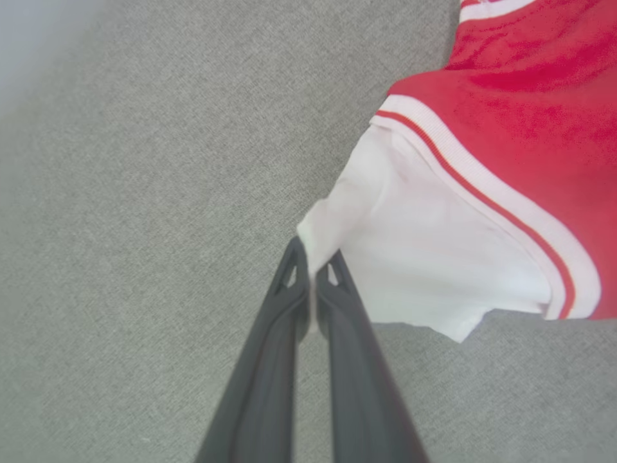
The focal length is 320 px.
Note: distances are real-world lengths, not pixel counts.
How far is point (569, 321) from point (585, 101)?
0.113m

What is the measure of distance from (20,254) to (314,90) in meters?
0.248

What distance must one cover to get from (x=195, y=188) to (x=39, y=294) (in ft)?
0.479

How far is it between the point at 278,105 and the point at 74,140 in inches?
6.30

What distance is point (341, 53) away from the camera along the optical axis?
0.183 metres

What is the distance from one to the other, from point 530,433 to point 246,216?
20.2 centimetres

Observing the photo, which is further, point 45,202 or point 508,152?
point 45,202

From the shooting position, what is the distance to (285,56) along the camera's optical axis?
0.192 meters

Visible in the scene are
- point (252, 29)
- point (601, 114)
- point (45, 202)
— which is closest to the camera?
point (601, 114)

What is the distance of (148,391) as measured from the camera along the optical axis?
0.206 m

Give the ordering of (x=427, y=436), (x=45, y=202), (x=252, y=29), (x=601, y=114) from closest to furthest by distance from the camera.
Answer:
(x=601, y=114) < (x=427, y=436) < (x=252, y=29) < (x=45, y=202)

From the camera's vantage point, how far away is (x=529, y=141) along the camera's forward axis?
0.146 metres

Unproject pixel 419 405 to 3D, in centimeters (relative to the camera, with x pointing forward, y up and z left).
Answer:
(17.1, -9.6, -6.1)

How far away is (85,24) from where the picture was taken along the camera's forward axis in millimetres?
250

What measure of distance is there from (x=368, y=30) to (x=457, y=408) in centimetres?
22.2

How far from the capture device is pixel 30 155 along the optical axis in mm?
248

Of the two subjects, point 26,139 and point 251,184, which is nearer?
point 251,184

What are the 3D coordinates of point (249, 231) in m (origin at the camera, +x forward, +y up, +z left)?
(0.192, 0.000, 0.035)

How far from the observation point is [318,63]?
186mm

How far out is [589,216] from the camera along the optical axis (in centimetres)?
13.5

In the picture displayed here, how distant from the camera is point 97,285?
0.218 m

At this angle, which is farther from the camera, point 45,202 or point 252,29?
point 45,202

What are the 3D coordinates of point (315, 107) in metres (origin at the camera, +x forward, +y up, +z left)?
(0.185, 0.074, -0.004)
